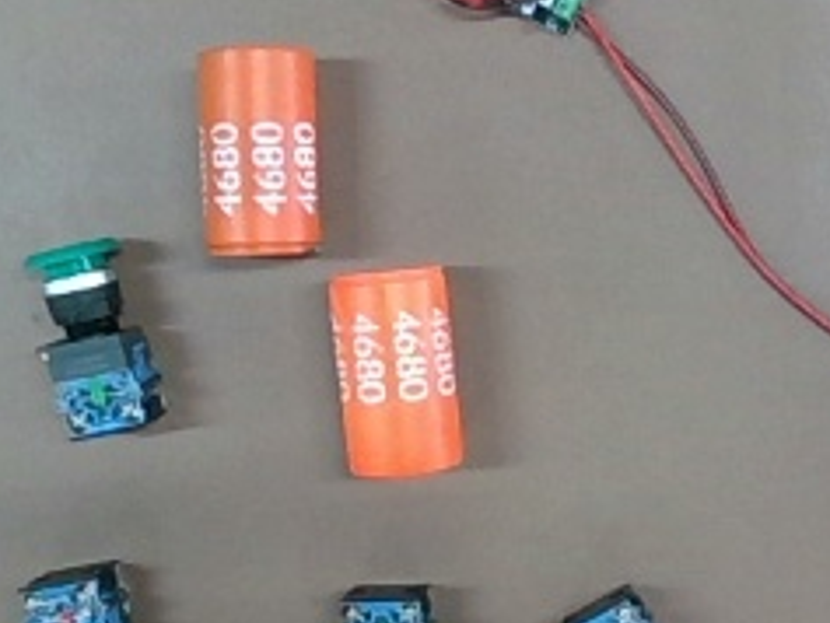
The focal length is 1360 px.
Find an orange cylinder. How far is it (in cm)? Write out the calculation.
Location: (253, 89)
Opposite edges: (255, 46), (262, 252)
Span in the image = √((262 − 255)² + (252 − 46)²) = 206 px
Physical span ≈ 7.9 cm
Distance = focal length × physical span ÷ span in the image = 1360 × 7.9 ÷ 206 = 52.2 cm
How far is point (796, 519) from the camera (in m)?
0.57
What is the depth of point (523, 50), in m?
0.55
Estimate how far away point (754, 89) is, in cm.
54.5
